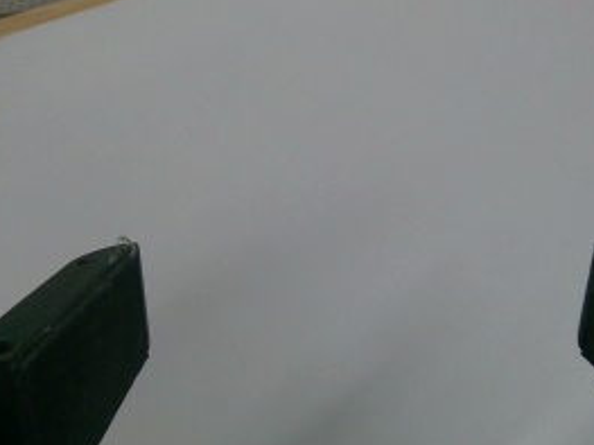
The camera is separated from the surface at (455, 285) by 17.9cm.
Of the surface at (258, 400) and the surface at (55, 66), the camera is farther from the surface at (55, 66).
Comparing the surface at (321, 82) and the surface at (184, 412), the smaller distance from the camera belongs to the surface at (184, 412).
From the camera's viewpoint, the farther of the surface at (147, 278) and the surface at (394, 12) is the surface at (394, 12).
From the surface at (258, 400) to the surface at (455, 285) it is 8.2cm.
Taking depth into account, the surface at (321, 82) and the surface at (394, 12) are 9.4cm apart.
